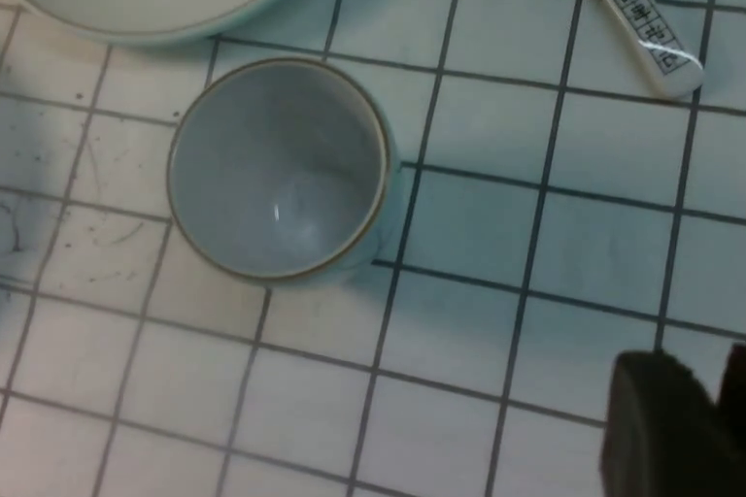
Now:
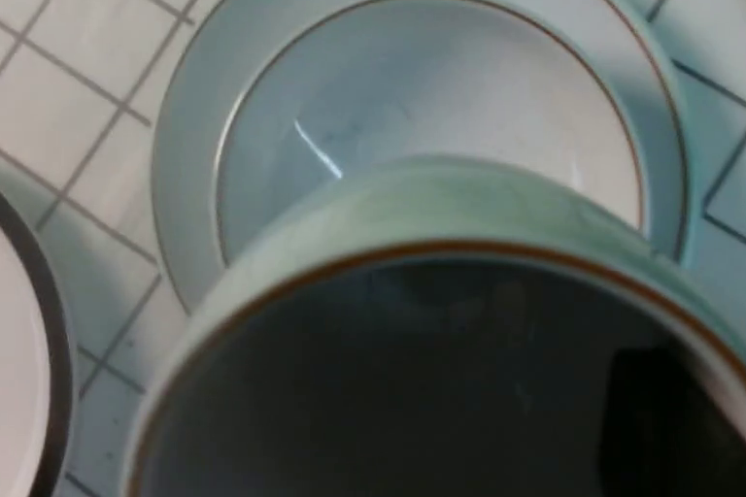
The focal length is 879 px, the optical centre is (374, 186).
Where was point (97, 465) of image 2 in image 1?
[10, 173]
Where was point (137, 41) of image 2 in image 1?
out of view
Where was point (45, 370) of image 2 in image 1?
out of view
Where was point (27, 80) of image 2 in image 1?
out of view
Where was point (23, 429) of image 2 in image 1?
out of view
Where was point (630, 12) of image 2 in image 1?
out of view
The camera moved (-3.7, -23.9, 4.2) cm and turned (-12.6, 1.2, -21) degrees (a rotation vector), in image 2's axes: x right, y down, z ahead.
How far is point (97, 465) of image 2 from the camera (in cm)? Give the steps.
Match in image 1: (10, 173)
Lens distortion: small
With the camera's turn undone = (10, 173) rotated by (12.6, -1.2, 21) degrees = (38, -163)
Shift in y = -163 - 465 = -628 px
Pixels from centre = -163 - 186 = -349 px
Depth = (focal length * move down - pixels from centre * move ahead) / shift = (879 * (-23.9) - (-349) * 4.2) / (-628) = (-21008.1 - (-1465.8)) / (-628) = -19542.3 / (-628) = 31.1 cm
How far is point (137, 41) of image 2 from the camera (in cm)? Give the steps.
Match in image 1: out of view, so can't triangulate
Depth by eye: about 32.5 cm
